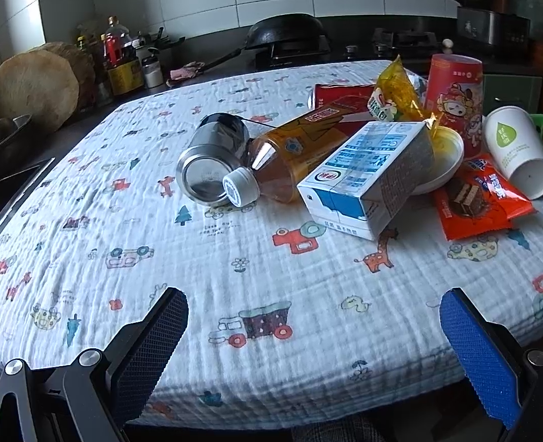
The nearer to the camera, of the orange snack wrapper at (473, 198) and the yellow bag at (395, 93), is the orange snack wrapper.
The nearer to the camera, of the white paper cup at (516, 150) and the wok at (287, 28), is the white paper cup.
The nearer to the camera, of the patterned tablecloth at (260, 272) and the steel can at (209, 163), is the patterned tablecloth.
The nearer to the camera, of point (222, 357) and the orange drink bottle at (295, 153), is point (222, 357).
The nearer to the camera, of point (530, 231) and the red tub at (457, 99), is point (530, 231).
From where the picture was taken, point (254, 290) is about 221 millimetres away.
